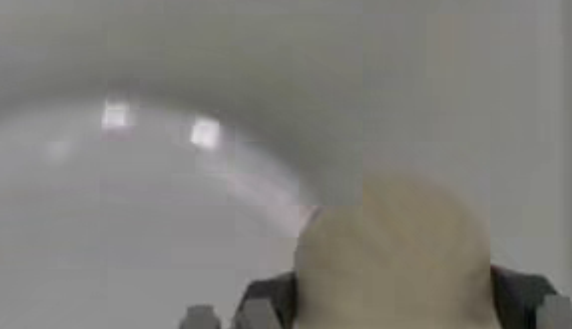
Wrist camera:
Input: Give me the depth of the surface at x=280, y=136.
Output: Around 18.0 inches
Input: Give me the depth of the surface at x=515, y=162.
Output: Around 20.2 inches
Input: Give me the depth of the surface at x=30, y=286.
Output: Around 16.0 inches
